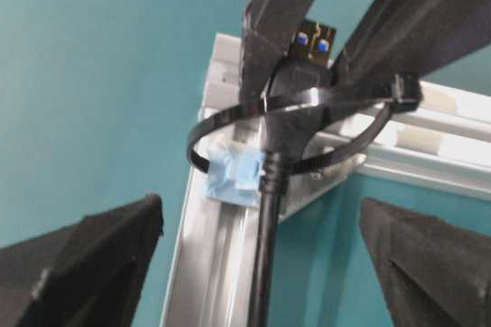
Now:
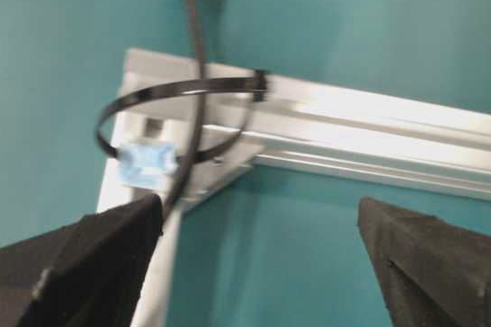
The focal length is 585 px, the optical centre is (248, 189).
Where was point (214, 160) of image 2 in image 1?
[314, 171]
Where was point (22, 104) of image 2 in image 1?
[88, 88]
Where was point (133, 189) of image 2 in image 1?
[219, 202]
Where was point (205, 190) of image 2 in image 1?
[299, 206]
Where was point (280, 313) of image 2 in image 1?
out of view
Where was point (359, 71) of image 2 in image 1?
[474, 65]
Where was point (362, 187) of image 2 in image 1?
[474, 205]
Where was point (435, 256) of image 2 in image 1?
on the gripper
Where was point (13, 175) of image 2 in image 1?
[76, 173]
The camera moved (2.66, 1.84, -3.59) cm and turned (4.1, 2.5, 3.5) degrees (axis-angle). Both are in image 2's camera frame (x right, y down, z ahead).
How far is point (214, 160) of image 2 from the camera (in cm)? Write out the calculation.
In image 1: (314, 171)
Lens distortion: small
Corrected for the turn = (314, 171) rotated by (-4.1, -2.5, -3.5) degrees = (288, 210)
Shift in x = 288 - 214 = 74 px
Pixels from centre = 288 - 248 = 40 px
Depth = (focal length · move right - pixels from centre · move ahead) / shift = (585 · 2.66 - 40 · (-3.59)) / 74 = (1556.1 - (-143.6)) / 74 = 1699.7 / 74 = 23.0 cm
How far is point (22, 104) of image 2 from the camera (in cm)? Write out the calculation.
In image 1: (88, 88)
Lens distortion: small
Corrected for the turn = (88, 88) rotated by (-4.1, -2.5, -3.5) degrees = (57, 140)
Shift in y = 140 - 104 = 36 px
Pixels from centre = 140 - 189 = -49 px
Depth = (focal length · move down - pixels from centre · move ahead) / shift = (585 · 1.84 - (-49) · (-3.59)) / 36 = (1076.4 - 175.91) / 36 = 900.49 / 36 = 25.0 cm
